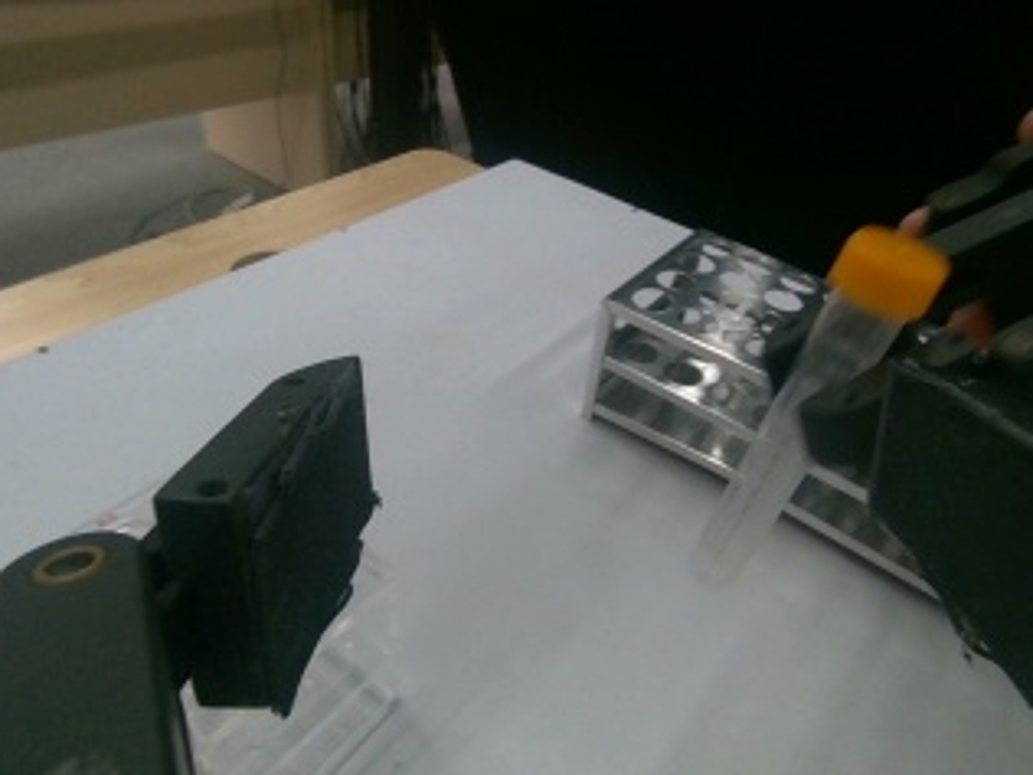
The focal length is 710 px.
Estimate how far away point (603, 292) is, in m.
0.469
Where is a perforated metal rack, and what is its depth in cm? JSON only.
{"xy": [681, 390], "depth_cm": 32.6}
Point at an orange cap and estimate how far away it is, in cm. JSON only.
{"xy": [887, 273], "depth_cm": 14.3}
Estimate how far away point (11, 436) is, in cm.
31.4
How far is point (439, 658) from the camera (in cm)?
25.7
